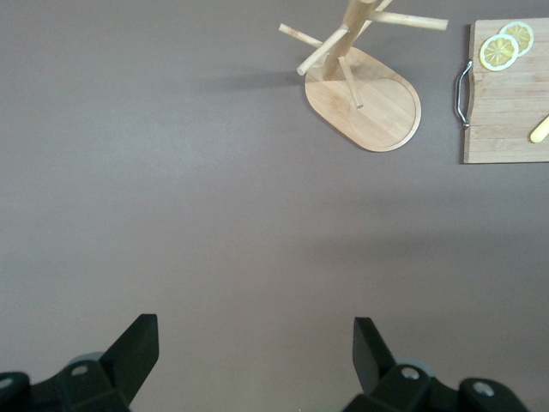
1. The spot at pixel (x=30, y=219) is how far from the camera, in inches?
25.0
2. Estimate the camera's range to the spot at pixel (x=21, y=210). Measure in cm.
63.2
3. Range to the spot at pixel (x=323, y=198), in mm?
618
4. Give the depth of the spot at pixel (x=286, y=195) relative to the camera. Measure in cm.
61.8
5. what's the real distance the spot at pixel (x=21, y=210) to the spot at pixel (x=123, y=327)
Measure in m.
0.298
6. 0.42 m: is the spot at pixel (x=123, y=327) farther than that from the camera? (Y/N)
Y
